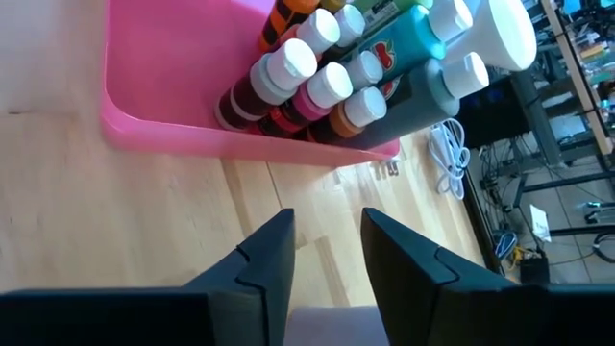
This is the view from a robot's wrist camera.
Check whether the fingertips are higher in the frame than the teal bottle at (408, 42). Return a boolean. False.
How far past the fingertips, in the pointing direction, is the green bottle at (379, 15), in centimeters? It's 21.1 centimeters.
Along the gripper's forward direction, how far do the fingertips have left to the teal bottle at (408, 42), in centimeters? The teal bottle at (408, 42) is 17.2 centimeters ahead.
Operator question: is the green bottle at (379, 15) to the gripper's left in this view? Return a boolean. false
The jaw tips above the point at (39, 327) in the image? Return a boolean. True.
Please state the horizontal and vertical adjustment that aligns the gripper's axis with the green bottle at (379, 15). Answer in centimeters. It's 5.4 centimeters to the right and 8.8 centimeters up.
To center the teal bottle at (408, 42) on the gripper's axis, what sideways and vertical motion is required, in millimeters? To center the teal bottle at (408, 42) on the tool axis, the gripper moves 71 millimeters to the right and 64 millimeters up.
